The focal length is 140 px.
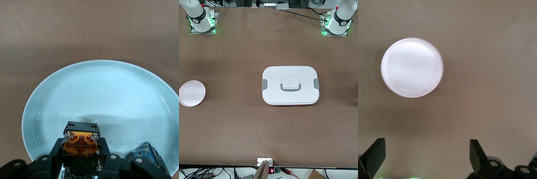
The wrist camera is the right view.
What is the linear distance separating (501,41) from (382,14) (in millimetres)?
379

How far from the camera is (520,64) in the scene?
0.55 meters

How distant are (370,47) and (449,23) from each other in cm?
24.4

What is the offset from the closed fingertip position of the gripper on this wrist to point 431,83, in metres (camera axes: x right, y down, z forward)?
(-0.033, -0.080, 0.314)

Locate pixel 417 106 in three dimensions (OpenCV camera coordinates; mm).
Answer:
(-106, 58, 501)

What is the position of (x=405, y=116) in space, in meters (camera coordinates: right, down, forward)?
(-0.151, 0.095, 0.504)

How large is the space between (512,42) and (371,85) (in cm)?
48.9

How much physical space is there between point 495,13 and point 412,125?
46.7 cm

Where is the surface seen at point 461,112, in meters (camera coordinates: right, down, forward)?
(0.054, 0.089, 0.558)

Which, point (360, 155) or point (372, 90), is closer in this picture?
point (372, 90)

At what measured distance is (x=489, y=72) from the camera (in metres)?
0.53

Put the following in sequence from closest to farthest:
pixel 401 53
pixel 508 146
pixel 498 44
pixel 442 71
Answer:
pixel 401 53, pixel 442 71, pixel 498 44, pixel 508 146

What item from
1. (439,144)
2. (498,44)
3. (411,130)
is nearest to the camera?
(498,44)

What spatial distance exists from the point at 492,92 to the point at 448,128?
0.22m

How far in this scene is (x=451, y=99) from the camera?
526 millimetres

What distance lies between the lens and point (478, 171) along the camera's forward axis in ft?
0.32

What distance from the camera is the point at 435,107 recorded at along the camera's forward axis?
52.1cm

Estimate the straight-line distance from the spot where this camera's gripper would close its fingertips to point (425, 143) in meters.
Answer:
0.44

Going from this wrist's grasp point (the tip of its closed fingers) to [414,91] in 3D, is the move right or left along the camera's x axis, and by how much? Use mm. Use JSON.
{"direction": "left", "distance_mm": 90}

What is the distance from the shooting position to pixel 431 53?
44.4cm

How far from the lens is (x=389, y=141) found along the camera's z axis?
0.52m

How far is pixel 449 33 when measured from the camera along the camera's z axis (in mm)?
444

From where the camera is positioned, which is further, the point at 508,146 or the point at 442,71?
the point at 508,146

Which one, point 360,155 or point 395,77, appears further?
point 360,155

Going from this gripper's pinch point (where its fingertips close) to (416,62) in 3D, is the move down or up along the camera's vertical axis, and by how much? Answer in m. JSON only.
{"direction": "up", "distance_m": 0.145}

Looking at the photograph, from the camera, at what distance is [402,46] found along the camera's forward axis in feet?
1.36

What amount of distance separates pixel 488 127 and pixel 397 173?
42.9cm
